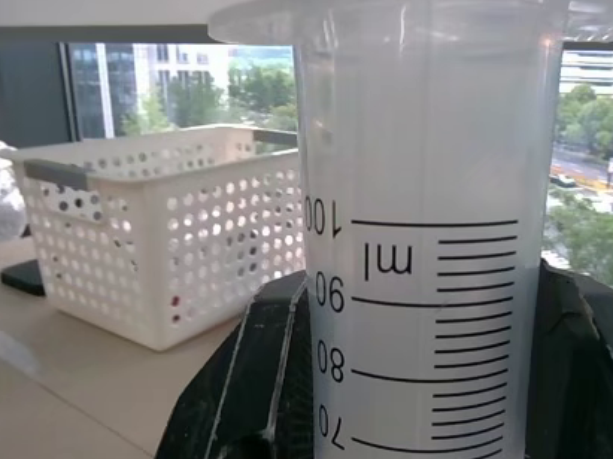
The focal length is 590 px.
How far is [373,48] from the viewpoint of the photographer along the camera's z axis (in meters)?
0.072

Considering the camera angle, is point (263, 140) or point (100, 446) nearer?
point (100, 446)

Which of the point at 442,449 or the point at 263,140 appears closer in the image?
the point at 442,449

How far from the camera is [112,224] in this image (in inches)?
14.80

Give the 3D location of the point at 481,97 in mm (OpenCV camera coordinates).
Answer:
(21, -16, 71)

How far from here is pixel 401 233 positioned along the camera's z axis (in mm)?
74

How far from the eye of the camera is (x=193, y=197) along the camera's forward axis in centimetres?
37.9

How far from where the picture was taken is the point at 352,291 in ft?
0.255

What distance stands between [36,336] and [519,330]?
0.426 m

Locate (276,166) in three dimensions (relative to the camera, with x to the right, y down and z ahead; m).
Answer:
(-0.020, -0.045, 0.425)

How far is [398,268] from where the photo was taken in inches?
2.93

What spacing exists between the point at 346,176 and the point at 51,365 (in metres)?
0.378

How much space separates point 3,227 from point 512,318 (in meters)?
0.917

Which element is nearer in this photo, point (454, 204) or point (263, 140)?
point (454, 204)

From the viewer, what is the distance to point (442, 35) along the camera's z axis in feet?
0.228

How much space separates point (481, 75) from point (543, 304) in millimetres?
33

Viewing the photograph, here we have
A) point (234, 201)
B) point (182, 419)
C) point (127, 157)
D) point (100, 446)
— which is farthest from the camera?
point (127, 157)

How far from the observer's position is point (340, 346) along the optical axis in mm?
81

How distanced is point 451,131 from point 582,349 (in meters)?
0.031

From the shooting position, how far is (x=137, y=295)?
386mm

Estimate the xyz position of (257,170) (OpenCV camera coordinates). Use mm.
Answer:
(-33, -40, 414)

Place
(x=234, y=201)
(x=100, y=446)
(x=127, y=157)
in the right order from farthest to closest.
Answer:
(x=127, y=157) > (x=234, y=201) > (x=100, y=446)

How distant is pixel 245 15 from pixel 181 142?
47.7 cm
